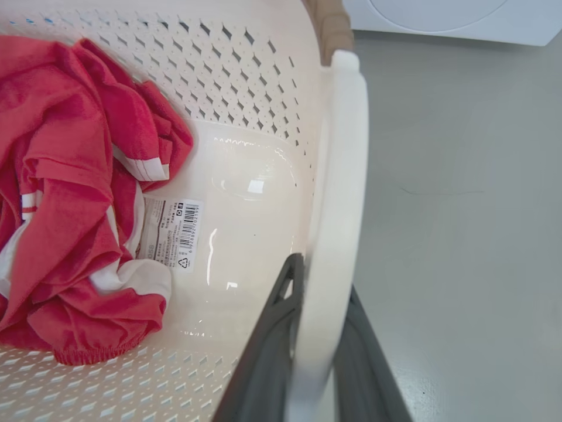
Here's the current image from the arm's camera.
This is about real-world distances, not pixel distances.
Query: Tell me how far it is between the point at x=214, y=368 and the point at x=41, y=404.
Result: roughly 0.09 metres
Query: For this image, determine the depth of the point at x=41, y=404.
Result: roughly 0.15 metres
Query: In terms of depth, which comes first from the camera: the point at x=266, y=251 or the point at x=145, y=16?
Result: the point at x=145, y=16
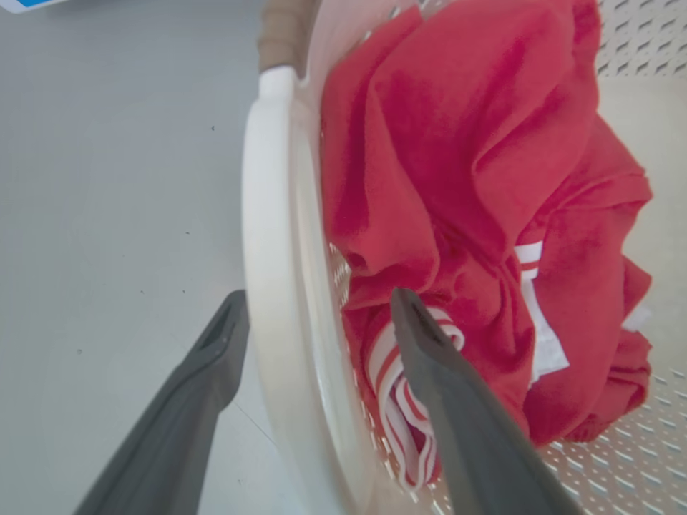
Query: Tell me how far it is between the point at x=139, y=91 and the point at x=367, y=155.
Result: roughly 0.20 metres
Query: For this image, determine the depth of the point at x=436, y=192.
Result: roughly 0.13 metres
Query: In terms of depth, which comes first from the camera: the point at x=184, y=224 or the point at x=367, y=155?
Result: the point at x=367, y=155
